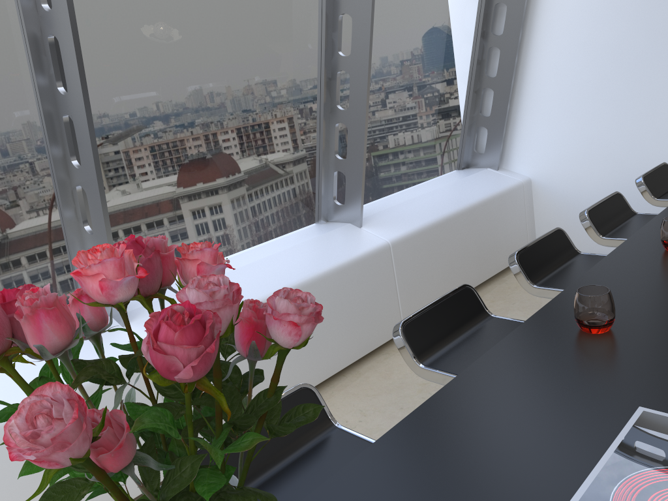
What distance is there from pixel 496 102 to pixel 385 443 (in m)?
3.70

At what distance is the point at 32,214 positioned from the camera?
2.42 m

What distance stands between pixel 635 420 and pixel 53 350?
1.03m

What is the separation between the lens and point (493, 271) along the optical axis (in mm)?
4185

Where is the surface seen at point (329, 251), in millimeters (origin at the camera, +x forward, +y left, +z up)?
(3256, 28, -6)

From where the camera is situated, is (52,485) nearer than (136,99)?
Yes

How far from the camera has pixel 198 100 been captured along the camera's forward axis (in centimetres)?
279

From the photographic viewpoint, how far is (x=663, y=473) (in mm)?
952

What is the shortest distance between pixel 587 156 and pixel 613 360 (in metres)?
3.13

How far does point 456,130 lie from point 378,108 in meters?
1.00

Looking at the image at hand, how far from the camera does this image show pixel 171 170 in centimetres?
281

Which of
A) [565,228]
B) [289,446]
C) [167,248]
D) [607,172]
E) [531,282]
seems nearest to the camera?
[167,248]

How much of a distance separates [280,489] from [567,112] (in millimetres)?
3648

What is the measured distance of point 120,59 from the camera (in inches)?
96.5

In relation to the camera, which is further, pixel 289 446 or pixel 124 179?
pixel 124 179

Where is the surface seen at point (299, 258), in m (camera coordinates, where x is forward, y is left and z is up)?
(3.17, 0.19, -0.04)

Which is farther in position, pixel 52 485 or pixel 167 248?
pixel 167 248

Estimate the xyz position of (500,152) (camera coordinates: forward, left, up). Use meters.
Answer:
(4.46, -1.28, 0.76)

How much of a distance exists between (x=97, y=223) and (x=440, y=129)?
9.00 ft

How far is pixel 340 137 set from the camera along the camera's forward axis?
11.7 feet

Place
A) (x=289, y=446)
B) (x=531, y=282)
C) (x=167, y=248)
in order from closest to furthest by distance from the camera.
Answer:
1. (x=167, y=248)
2. (x=289, y=446)
3. (x=531, y=282)

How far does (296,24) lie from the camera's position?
304cm

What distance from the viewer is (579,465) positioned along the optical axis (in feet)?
3.30
